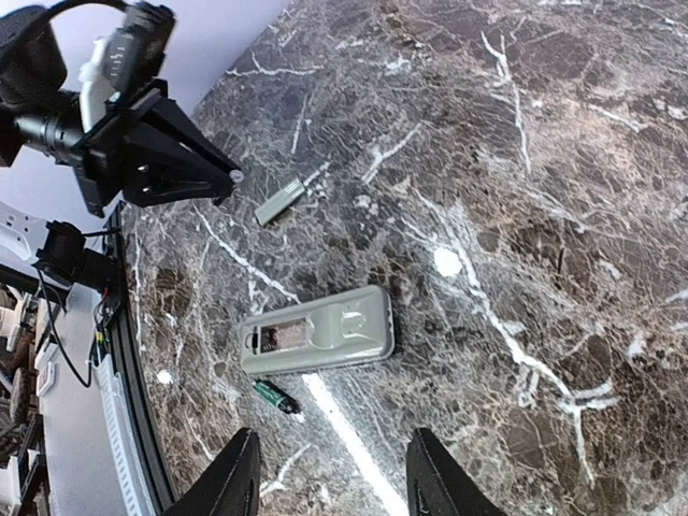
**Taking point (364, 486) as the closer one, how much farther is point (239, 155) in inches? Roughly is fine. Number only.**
9

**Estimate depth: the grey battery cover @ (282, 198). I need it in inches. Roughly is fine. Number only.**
14

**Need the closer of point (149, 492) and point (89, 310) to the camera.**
point (149, 492)

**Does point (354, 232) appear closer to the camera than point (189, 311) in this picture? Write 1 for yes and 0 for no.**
1

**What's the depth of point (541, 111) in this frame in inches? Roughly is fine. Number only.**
9

